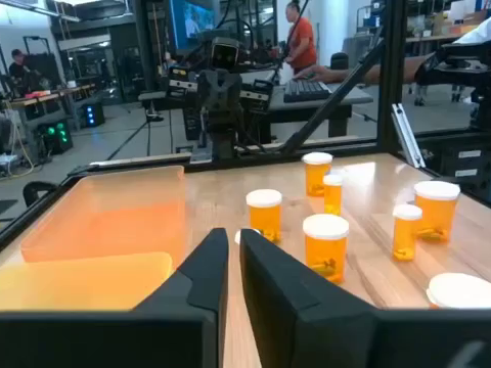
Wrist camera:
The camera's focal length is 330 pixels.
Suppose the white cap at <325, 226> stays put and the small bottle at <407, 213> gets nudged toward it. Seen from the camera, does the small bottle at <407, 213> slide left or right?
left
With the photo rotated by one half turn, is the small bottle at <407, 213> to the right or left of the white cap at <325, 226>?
left
